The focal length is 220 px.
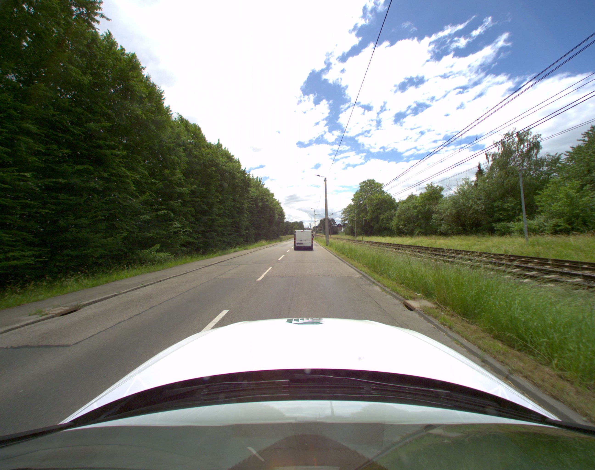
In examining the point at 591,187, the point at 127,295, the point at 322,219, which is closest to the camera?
the point at 127,295

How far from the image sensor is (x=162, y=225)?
1515cm

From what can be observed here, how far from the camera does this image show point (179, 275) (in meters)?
9.36

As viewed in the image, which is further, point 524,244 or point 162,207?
point 524,244

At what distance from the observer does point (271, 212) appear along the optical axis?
180 ft

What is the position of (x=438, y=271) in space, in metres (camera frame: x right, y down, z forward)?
(2.92, 0.80, 4.77)

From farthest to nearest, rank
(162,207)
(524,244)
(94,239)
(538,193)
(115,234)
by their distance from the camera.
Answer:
(538,193) → (524,244) → (162,207) → (115,234) → (94,239)

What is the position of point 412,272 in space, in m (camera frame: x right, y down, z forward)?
(3.02, 1.05, 6.05)

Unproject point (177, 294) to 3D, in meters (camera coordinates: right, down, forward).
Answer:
(-3.42, 1.65, 6.12)

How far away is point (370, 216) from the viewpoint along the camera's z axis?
60.8 meters

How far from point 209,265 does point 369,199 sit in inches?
2229

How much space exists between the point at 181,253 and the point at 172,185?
15.9ft

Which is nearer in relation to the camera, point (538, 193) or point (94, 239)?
point (94, 239)

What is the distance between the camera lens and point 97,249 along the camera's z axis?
9.73m

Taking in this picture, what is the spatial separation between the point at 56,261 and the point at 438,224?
150ft

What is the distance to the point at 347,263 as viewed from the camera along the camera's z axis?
11.3 metres

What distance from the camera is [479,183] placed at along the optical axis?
28.5m

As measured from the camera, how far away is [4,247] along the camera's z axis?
7.22m

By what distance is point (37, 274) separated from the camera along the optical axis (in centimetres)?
808

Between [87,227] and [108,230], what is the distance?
109 centimetres

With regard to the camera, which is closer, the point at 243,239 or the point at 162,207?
the point at 162,207

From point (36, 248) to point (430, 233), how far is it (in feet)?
153

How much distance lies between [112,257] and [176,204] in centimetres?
484
